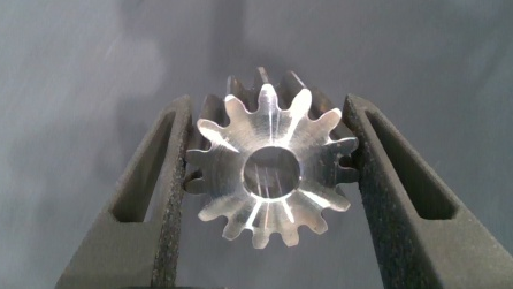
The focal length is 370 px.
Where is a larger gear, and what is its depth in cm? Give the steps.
Location: (274, 158)
Edge pixels: (252, 231), (298, 80)
Apparent size = sqrt((298 - 252)^2 + (231 - 80)^2) = 158 px
Physical size: about 4.4 cm
Depth = focal length * physical size / apparent size = 370 * 4.4 / 158 = 10.3 cm
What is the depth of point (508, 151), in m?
0.235
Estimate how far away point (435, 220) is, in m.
0.082
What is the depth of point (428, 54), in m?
0.208
